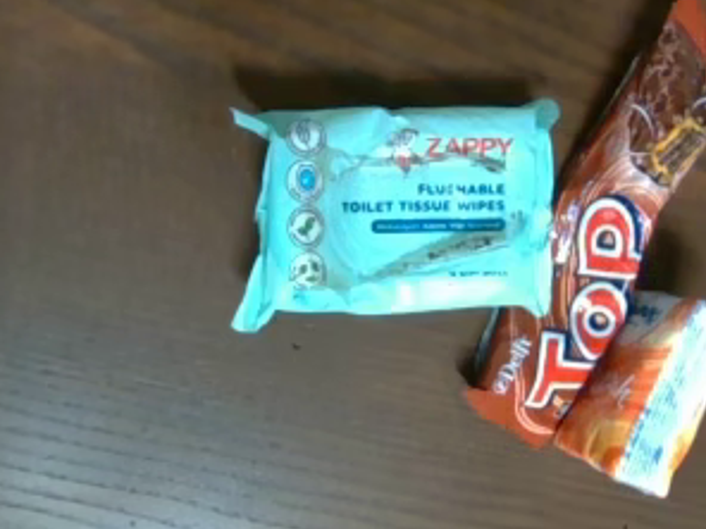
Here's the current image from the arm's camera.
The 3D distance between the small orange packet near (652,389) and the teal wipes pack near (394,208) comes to 116 millimetres.
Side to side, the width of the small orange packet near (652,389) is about 43 millimetres.
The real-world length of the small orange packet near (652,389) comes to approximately 71 millimetres.
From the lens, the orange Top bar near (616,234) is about 297 millimetres away.
